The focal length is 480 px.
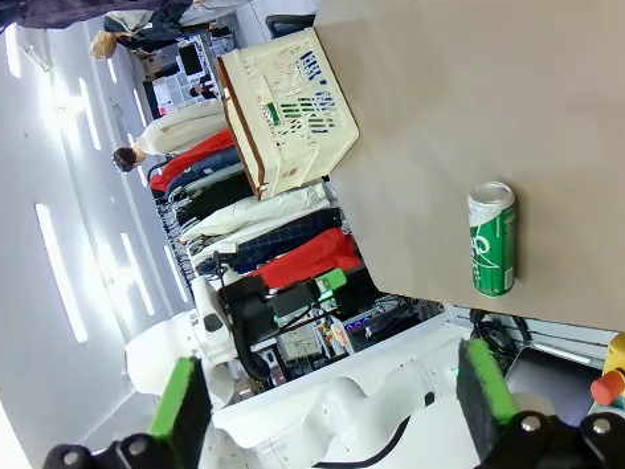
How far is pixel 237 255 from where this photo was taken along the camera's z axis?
89.34 inches

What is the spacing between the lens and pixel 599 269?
387 millimetres

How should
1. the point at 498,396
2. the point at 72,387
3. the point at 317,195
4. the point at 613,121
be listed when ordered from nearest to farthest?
the point at 498,396 → the point at 613,121 → the point at 317,195 → the point at 72,387

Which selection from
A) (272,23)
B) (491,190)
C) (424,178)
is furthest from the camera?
(272,23)

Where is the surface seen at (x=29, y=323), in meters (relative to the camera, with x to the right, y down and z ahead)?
(-1.774, 0.572, 2.579)

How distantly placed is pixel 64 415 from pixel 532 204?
2957 mm

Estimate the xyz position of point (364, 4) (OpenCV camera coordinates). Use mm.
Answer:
(74, -340, 643)

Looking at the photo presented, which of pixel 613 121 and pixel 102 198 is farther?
pixel 102 198

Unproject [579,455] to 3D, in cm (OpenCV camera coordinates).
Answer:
(6.4, 5.5, 9.4)

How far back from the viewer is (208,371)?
643 millimetres

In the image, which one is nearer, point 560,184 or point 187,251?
point 560,184

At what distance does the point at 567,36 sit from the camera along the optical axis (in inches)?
12.40

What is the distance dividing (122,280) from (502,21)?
200.55 inches

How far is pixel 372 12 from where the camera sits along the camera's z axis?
0.630 m

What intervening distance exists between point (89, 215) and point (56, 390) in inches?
97.09

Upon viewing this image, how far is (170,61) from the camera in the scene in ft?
18.339

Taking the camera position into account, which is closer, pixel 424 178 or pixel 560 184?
pixel 560 184

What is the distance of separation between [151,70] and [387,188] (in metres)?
5.593

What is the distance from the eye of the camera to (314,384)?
86.36 inches

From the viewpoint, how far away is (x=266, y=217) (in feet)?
7.333

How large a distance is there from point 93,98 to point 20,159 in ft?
7.975

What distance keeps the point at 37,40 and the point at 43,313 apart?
10.189 ft

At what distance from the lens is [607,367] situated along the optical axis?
0.531 metres
